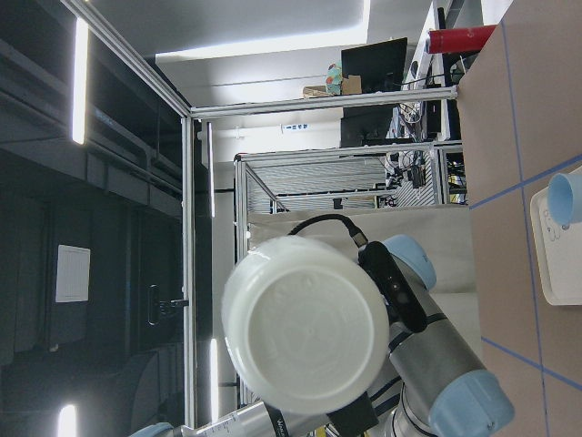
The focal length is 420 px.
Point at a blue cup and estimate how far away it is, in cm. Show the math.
Location: (565, 191)
Endpoints: (564, 174), (564, 225)
Size in pixels = 225 - 174 = 51 px
Real size ~ 7.5 cm
Depth = focal length * real size / size in pixels = 420 * 7.5 / 51 = 61.8 cm
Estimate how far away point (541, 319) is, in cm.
87.9
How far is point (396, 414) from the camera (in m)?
0.493
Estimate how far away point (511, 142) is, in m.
0.980
